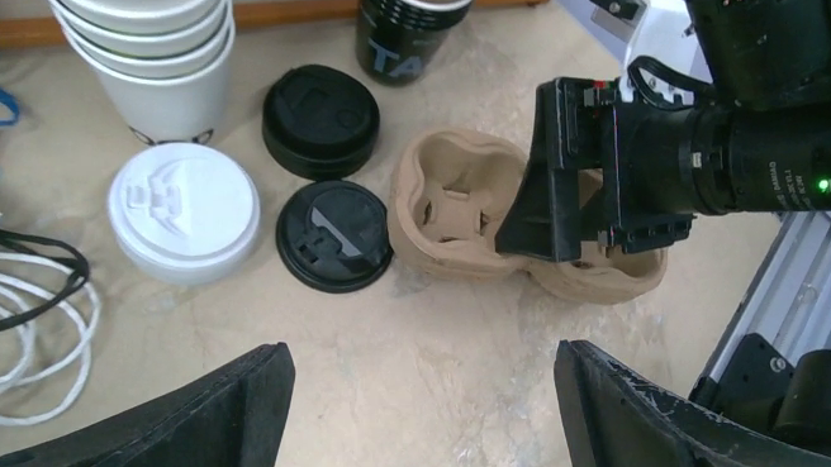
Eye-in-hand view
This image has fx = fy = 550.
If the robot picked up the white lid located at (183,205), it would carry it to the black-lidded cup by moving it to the right in the frame.
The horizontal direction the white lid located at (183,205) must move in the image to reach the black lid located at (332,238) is right.
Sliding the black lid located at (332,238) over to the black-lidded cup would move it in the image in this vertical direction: up.
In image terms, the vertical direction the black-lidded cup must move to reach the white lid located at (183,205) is down.
